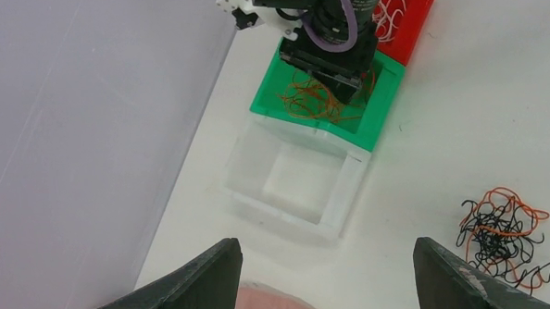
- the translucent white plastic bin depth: 589 mm.
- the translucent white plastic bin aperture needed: 118 mm.
